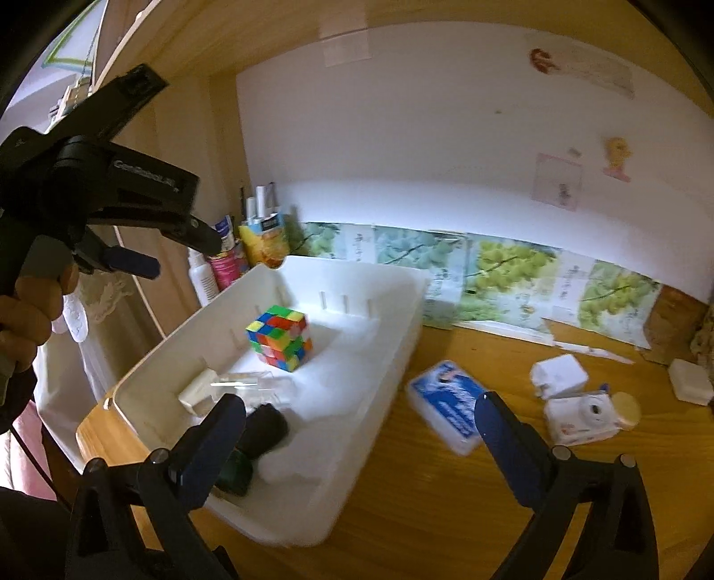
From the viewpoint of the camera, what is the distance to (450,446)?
0.216m

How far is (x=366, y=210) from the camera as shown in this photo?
1.415 ft

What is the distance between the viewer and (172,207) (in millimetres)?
100

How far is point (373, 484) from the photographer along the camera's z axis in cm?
20.5

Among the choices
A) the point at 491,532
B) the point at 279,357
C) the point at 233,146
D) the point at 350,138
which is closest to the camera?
the point at 491,532

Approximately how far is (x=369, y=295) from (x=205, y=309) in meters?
0.216

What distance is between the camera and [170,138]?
0.972ft

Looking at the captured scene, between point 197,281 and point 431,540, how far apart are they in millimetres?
476

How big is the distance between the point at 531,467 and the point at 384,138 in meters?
0.421

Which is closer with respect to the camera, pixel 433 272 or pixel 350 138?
pixel 350 138

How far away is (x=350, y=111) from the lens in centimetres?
33.9

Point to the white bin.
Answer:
(384,357)

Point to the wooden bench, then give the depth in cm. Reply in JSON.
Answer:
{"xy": [446, 500], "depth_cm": 18.5}

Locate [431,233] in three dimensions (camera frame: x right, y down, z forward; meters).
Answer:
(0.105, -0.125, 0.396)

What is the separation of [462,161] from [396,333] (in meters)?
0.259

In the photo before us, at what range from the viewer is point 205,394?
0.267 meters

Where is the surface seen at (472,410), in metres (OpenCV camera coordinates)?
(0.098, 0.084, 0.221)

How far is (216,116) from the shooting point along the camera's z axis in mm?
356

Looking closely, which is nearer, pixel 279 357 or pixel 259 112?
pixel 279 357
